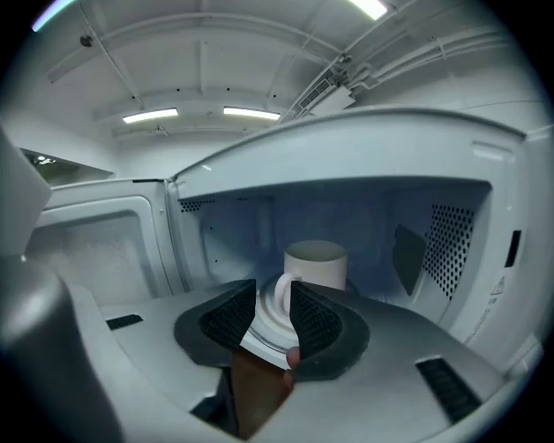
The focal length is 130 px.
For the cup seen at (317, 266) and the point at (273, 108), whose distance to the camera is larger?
point at (273, 108)
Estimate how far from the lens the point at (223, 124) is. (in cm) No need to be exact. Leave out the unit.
295
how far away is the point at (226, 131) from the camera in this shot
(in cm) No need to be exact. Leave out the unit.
337
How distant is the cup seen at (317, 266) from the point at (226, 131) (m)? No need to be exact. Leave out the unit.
4.50
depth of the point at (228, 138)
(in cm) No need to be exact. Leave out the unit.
343
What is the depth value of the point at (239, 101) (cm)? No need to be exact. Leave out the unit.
223
